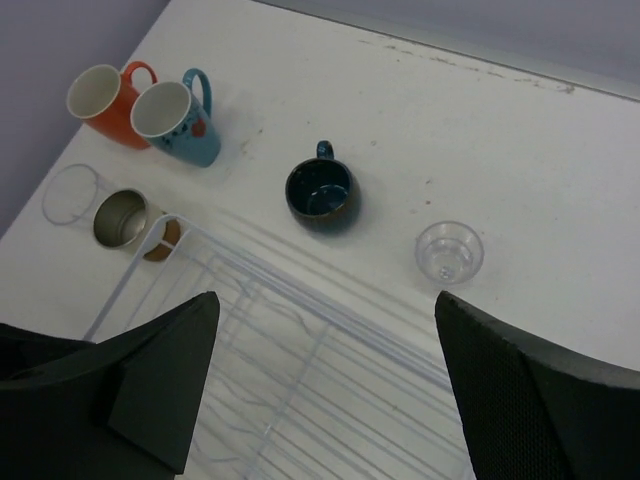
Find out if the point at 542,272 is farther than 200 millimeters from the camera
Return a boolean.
True
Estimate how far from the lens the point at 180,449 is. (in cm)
11.2 centimeters.
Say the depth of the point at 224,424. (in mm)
442 millimeters.
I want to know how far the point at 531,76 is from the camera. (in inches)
19.0 inches.
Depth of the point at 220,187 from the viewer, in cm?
53.8 centimeters.
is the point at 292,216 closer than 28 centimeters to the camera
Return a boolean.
False
